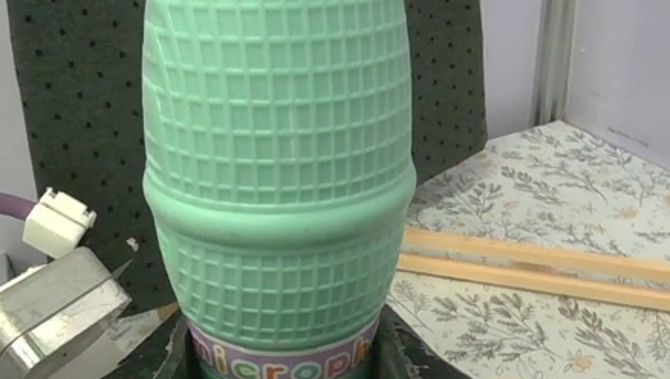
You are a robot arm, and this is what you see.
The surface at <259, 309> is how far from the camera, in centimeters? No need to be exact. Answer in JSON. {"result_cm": 10}
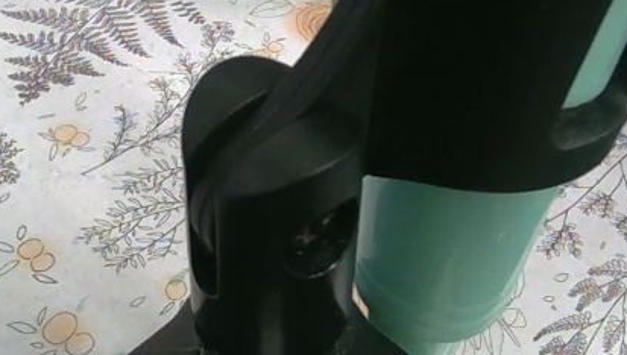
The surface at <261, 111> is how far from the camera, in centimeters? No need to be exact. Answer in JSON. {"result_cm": 8}
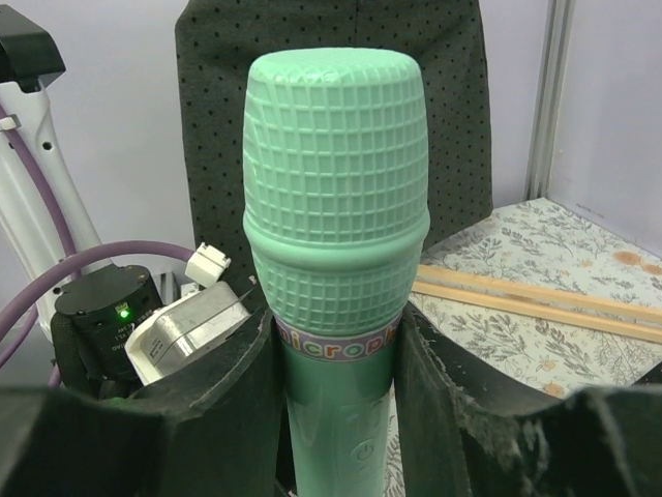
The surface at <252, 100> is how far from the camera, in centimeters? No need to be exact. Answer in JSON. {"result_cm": 9}
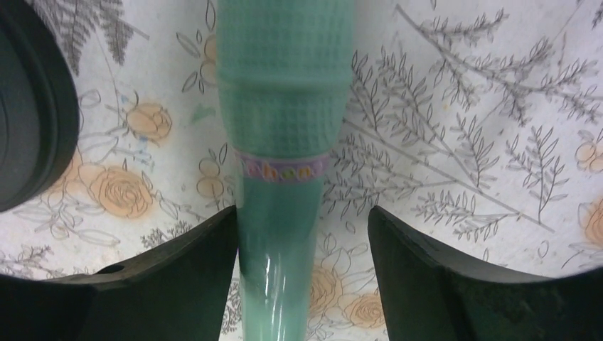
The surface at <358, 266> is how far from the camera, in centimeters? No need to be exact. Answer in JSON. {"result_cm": 16}
